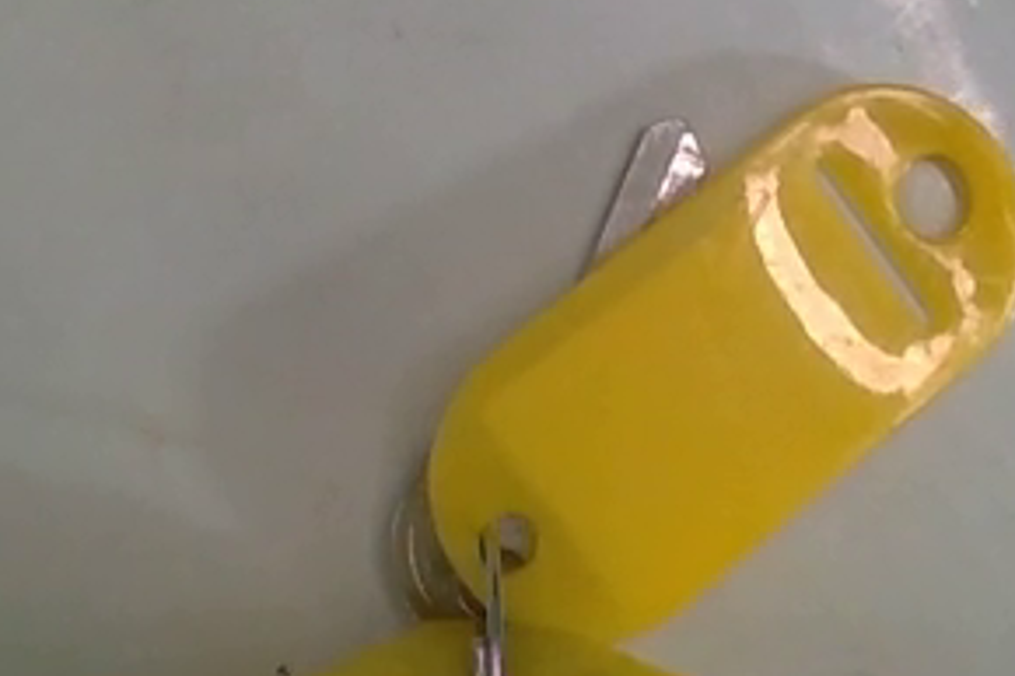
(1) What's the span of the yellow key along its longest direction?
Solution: Approximately 4.8 cm.
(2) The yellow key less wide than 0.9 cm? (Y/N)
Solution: N
